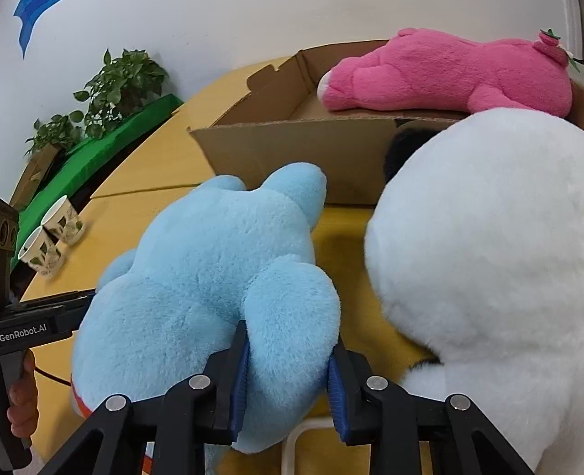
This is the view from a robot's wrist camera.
> What's the z-distance of the pink plush @ column 453, row 73 from the camera, in centimetres? Use a full sentence. Don't guess: give unknown if it isn't shown.
From where the picture was taken, the pink plush @ column 453, row 73 is about 24.5 cm away.
> Please report the distance between the lens and the point at column 249, row 159. (in centimetres) Use a full sentence.
From where the picture was taken, the point at column 249, row 159 is about 23.6 cm away.
> dist the point at column 416, row 82 to the point at column 300, row 243, in centimetres? Use a full sentence.
The straight-line distance between the point at column 416, row 82 and the point at column 300, row 243 is 27.7 cm.
> Point to the box. Don't guess: give unknown if it isn't shown.
column 302, row 151
